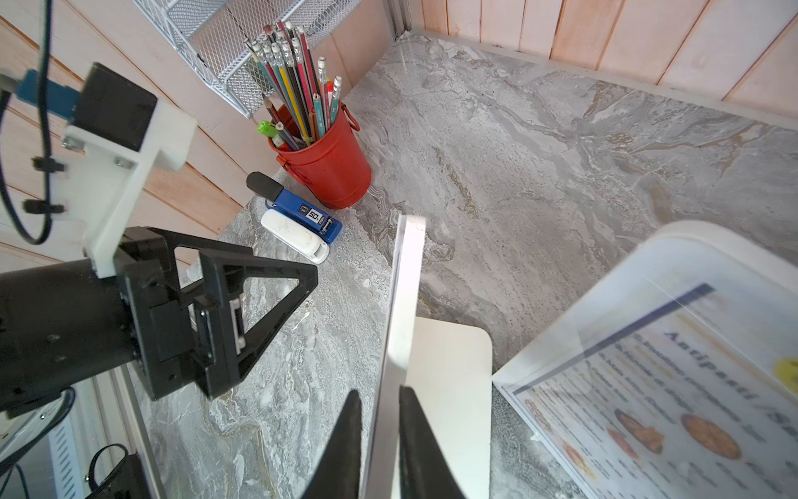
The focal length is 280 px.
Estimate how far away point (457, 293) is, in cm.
31.2
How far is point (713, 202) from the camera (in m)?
0.269
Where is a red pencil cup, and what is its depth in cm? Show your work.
Location: (331, 167)
Edge pixels: (296, 180), (359, 147)
Size in the image = √((359 - 296)² + (180 - 147)²) = 71 px
True size ≈ 8.9 cm
Distance = focal length × true size / size in the image = 280 × 8.9 / 71 = 35.1 cm
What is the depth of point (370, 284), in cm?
35.0
